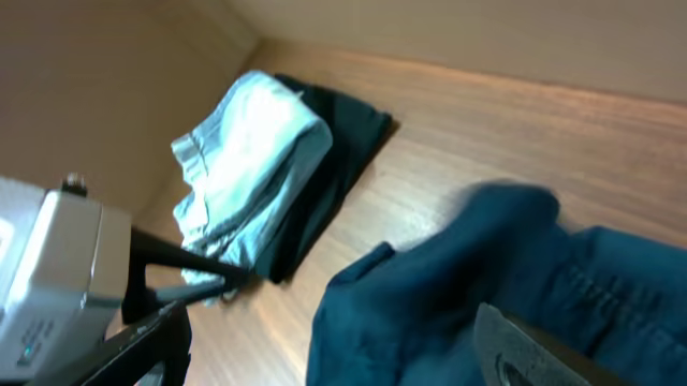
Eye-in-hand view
Question: how far is point (62, 17) from point (549, 160) in real life
(1) 348 cm (2) 74 cm (3) 757 cm (4) 160 cm
Answer: 2

Question: If I'm looking through this camera, how far away is point (684, 296)?
(1) 74 cm (2) 39 cm (3) 21 cm
Answer: 3

Question: Point (103, 291) further away than point (549, 160)?
(1) Yes (2) No
Answer: 2

Question: For the log: distance between point (487, 102) and point (537, 103)?
(1) 5 cm (2) 3 cm
Answer: 1

Question: Can you tell how far point (441, 121) is from the camera?
(1) 19 cm (2) 78 cm (3) 39 cm
Answer: 3

Question: Compute the depth of point (487, 102) in camera coordinates.
(1) 36 cm (2) 23 cm (3) 57 cm
Answer: 1

